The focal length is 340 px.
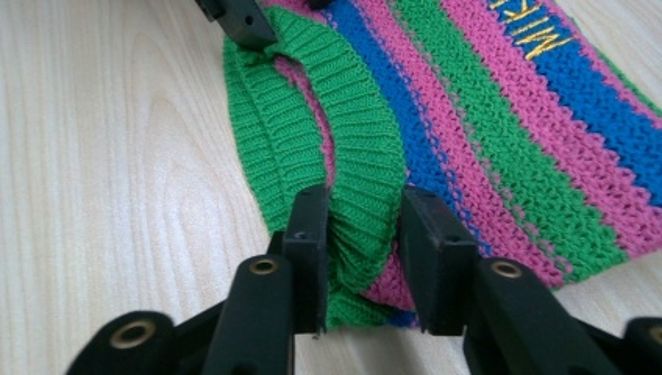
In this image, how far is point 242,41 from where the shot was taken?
5.41 inches

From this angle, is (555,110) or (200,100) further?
(200,100)

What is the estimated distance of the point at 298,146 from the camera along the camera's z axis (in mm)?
110

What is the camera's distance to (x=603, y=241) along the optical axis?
0.08 m

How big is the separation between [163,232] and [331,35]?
0.328 ft

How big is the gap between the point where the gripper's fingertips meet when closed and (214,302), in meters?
0.06

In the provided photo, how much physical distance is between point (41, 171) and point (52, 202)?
17 millimetres

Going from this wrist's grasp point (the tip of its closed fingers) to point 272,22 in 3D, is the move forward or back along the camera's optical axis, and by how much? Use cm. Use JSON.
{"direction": "forward", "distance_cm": 3.0}

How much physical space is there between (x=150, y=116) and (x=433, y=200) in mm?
126

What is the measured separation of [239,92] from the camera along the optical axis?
14.4 cm

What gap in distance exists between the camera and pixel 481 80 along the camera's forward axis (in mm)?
99

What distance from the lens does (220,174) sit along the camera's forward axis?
0.436 feet

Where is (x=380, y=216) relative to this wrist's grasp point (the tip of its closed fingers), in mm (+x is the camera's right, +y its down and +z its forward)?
(4, 1, -23)

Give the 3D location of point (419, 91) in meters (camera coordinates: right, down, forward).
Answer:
(0.029, -0.032, 0.112)

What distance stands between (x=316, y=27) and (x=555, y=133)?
9.7cm

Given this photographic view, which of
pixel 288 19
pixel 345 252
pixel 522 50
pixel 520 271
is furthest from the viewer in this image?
pixel 288 19

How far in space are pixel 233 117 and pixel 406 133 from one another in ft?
0.25

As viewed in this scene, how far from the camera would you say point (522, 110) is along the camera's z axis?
0.09 metres

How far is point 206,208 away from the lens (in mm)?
128

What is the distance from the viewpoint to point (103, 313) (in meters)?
0.12

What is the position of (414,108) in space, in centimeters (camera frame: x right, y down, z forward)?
(2.5, -2.3, 10.1)

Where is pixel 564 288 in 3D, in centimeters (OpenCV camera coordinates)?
(7.6, 3.3, 10.9)

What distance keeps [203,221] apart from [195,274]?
0.02m

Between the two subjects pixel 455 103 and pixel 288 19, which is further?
pixel 288 19

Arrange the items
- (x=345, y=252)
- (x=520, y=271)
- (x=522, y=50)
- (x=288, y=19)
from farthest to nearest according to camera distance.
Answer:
1. (x=288, y=19)
2. (x=522, y=50)
3. (x=345, y=252)
4. (x=520, y=271)

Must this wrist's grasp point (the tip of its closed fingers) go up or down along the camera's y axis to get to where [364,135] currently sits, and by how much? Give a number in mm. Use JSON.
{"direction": "up", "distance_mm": 22}

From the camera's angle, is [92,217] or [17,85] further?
[17,85]
